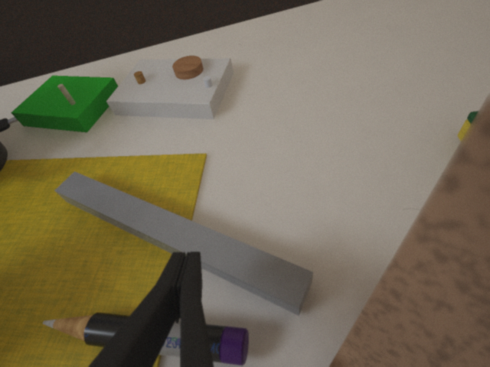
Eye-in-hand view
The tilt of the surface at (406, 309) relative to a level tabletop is 90°.
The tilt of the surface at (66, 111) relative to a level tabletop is 0°.
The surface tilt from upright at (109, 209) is 90°.
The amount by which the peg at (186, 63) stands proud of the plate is 0.9 centimeters.
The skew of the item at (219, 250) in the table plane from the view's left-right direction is 28°.
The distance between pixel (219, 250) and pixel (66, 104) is 24.8 centimeters.
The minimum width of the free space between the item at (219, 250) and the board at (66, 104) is 7.7 centimeters.
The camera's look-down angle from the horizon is 51°.
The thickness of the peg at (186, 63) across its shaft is 3.1 centimeters.
